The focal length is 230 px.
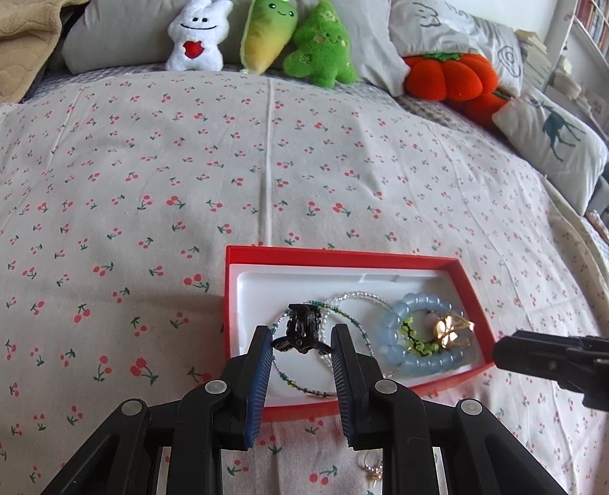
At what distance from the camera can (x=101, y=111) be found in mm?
275

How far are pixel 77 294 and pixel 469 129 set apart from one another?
0.816m

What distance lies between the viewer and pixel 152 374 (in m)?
0.145

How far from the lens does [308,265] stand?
181mm

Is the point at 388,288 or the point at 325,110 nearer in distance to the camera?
the point at 388,288

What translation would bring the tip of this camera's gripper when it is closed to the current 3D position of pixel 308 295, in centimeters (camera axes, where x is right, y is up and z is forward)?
(0.2, 1.0, 4.4)

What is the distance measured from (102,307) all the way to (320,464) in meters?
0.180

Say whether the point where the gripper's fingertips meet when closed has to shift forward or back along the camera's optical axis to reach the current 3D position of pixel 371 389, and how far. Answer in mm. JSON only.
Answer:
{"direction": "back", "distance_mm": 55}

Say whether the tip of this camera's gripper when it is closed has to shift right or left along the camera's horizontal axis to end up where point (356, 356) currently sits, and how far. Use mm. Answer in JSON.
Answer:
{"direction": "right", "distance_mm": 18}

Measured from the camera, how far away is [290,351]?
5.93 inches

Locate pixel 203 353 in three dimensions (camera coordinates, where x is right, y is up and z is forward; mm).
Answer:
(-65, -63, 167)

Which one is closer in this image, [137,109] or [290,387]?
[290,387]

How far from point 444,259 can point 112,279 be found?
0.258 metres

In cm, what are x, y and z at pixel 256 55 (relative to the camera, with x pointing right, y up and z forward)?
(-9.5, 39.5, 44.2)

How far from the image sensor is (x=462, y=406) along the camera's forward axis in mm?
63

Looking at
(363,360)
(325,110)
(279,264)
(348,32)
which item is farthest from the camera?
(348,32)

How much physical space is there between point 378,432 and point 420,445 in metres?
0.014

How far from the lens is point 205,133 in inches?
11.97

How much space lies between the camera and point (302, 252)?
172mm

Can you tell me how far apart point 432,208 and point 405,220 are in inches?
3.15

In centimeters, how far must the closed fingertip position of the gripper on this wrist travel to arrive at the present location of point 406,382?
7.5

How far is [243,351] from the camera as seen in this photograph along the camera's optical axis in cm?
14.1

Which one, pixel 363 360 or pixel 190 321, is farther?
pixel 190 321

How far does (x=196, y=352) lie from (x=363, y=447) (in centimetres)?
13.3

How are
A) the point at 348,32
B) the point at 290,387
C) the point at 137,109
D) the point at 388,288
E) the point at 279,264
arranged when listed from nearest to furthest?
the point at 290,387 < the point at 279,264 < the point at 388,288 < the point at 137,109 < the point at 348,32

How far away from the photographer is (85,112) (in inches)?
10.58

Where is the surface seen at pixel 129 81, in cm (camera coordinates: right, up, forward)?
(-25.9, 25.9, 29.6)
